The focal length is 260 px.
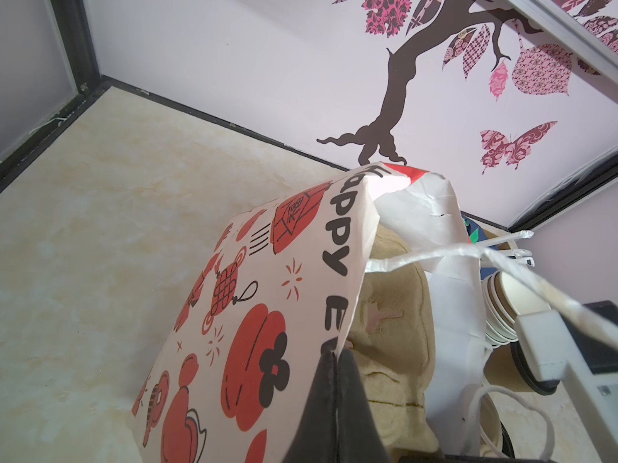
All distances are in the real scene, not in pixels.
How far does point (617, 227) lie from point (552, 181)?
19.0 cm

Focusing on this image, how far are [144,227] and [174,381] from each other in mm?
294

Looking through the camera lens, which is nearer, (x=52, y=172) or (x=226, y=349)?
(x=226, y=349)

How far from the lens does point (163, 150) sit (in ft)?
1.592

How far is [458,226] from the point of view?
0.187 metres

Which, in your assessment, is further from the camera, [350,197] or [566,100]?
[566,100]

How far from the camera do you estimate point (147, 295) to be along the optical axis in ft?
1.176

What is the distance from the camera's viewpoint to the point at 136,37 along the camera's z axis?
0.490 meters

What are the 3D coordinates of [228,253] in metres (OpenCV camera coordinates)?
(-0.055, 0.014, 0.189)

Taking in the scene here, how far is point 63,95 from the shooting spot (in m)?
0.502

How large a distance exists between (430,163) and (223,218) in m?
0.556

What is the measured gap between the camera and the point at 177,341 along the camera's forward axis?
0.640 feet

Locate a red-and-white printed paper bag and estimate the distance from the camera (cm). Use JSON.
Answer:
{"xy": [264, 289], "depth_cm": 13.0}

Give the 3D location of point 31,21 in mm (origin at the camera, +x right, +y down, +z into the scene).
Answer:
(-406, -290, 411)

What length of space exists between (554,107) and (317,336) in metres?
0.799

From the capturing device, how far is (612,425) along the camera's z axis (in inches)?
4.10

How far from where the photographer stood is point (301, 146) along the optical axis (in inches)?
25.77

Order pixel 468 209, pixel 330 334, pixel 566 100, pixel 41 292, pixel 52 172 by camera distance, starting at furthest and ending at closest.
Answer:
pixel 468 209, pixel 566 100, pixel 52 172, pixel 41 292, pixel 330 334
